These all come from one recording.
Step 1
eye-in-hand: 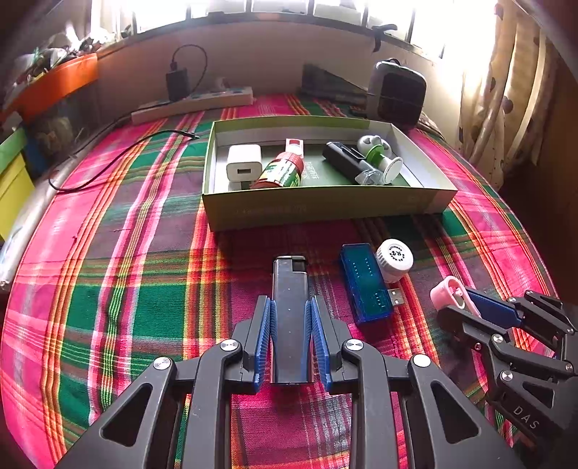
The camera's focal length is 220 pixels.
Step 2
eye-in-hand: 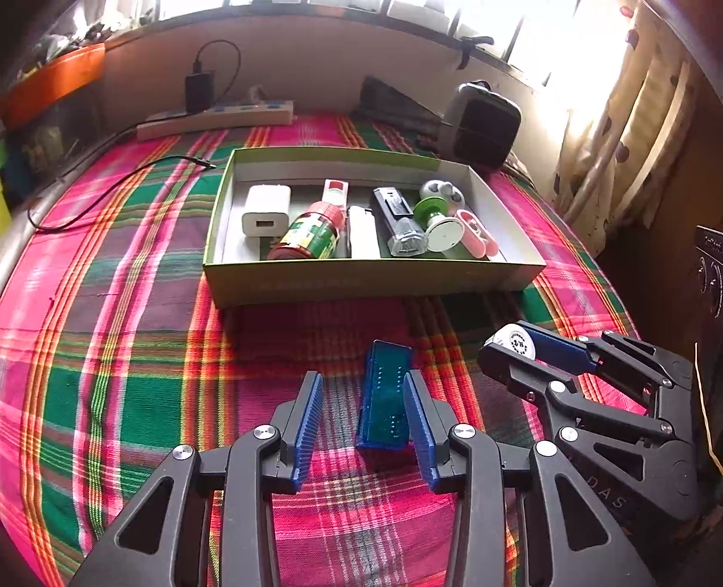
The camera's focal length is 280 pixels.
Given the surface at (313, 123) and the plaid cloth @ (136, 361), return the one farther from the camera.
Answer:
The surface at (313, 123).
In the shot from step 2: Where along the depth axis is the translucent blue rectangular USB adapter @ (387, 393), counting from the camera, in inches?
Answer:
5.0 inches.
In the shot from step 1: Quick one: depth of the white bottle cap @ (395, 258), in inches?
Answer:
5.4 inches.
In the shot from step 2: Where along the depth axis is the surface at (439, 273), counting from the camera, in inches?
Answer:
6.5 inches.
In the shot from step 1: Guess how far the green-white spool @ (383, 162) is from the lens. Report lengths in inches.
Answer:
8.2 inches.
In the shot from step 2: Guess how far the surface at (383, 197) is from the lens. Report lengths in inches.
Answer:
8.3 inches.
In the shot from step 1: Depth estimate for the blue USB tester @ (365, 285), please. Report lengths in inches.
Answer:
5.2 inches.
